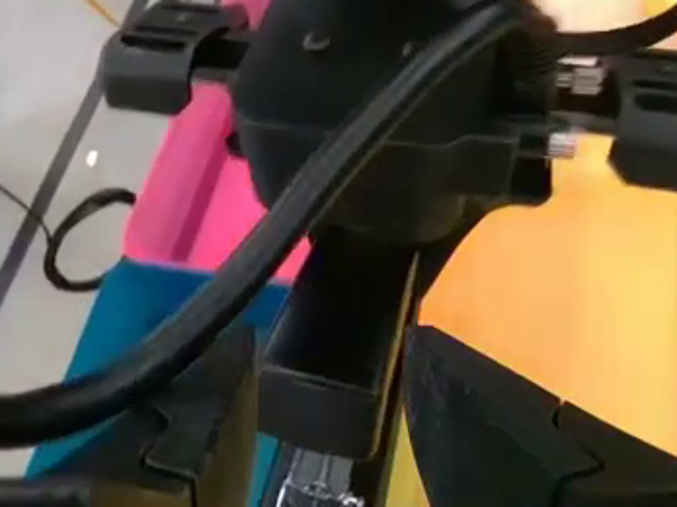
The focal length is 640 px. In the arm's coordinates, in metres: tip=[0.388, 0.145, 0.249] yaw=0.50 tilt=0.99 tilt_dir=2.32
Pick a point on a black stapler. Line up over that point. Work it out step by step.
Black stapler: pixel (332, 402)
Going straight down, the gripper lands at: (368, 401)
Error right in the image ~ -0.008 m
Error up in the image ~ 0.001 m
Image right, in the arm's axes = (cos(yaw), sin(yaw)) = (cos(0.50), sin(0.50)) = (0.878, 0.479)
Image up, in the arm's axes = (-sin(yaw), cos(yaw)) = (-0.479, 0.878)
Move = error right * image right + error up * image up = -0.008 * (0.878, 0.479) + 0.001 * (-0.479, 0.878) = (-0.008, -0.003) m
New position = tip + move = (0.388, 0.145) + (-0.008, -0.003) = (0.380, 0.142) m
Distance to move = sqrt((-0.008)**2 + (-0.003)**2) = 0.009 m
Lined up to begin with (within 0.02 m)? 0.009 < 0.02, so yes
